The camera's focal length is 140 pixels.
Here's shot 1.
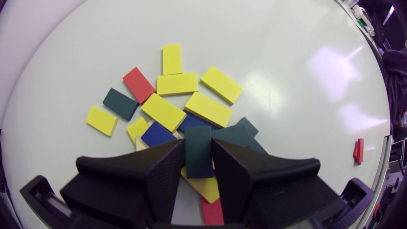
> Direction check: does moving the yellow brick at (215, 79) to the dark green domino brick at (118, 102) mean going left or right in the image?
left
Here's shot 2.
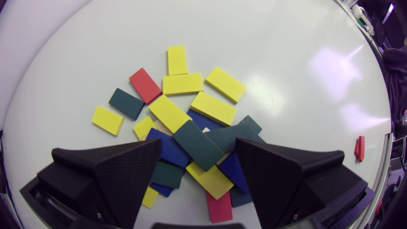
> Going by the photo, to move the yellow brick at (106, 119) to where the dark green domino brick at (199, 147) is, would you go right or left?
right
